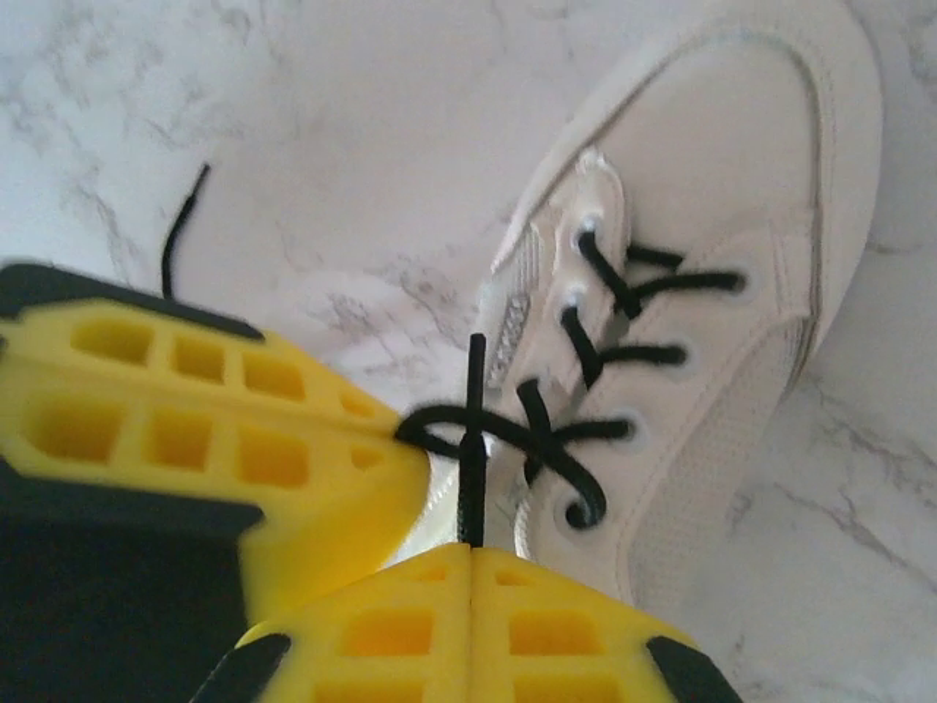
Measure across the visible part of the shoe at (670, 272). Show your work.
Real size: about 8.1 cm
Endpoints: (525, 193), (814, 351)
Apparent size = sqrt((814 - 525)^2 + (351 - 193)^2) = 329 px
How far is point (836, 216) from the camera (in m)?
0.121
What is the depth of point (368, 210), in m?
0.234
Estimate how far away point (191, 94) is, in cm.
29.3
